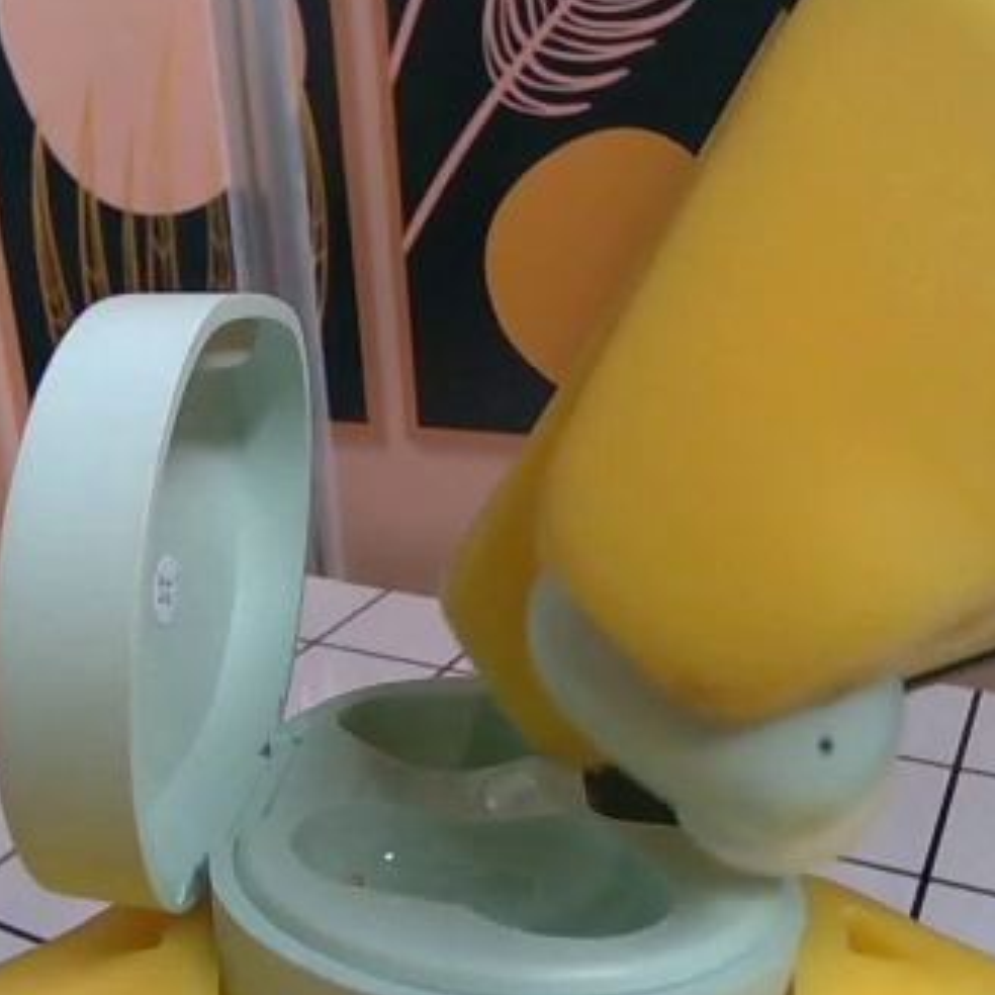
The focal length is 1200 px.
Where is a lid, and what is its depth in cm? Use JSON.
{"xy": [125, 590], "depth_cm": 6.0}
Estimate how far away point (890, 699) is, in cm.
6.4
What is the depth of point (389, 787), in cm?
8.8
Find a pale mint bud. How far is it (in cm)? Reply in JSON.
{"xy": [793, 781], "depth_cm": 6.2}
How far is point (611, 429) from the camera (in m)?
0.06
